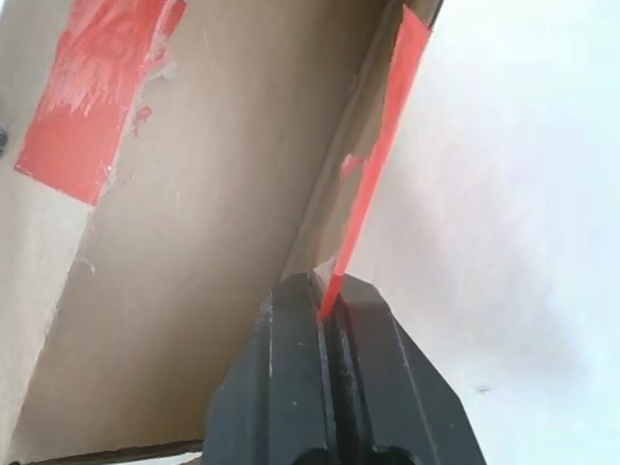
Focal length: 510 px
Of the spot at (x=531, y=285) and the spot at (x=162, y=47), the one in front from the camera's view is the spot at (x=162, y=47).
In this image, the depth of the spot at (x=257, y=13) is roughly 10.2 centimeters.
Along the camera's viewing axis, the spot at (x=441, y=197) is 14.6 centimeters out.
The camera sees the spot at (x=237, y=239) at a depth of 11.3 centimeters.
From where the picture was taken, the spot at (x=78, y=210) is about 9.0 centimeters away.
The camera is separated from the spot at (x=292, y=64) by 11.2 centimeters.
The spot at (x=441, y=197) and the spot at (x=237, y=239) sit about 6.4 centimeters from each other.
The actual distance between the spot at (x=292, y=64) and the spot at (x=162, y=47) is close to 3.2 centimeters.
